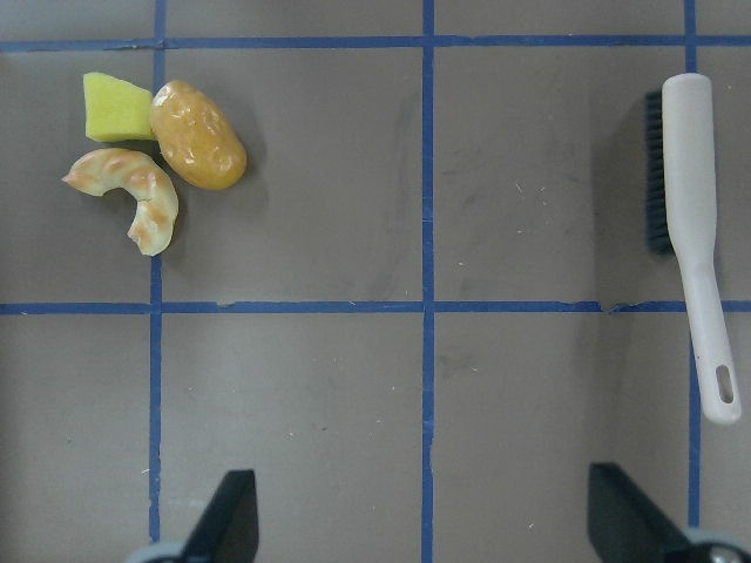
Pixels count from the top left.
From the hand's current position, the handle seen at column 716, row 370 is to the right.
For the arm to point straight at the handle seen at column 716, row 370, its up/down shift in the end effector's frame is 3.1 centimeters down.
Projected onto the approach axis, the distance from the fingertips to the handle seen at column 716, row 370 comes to 24.0 centimeters.
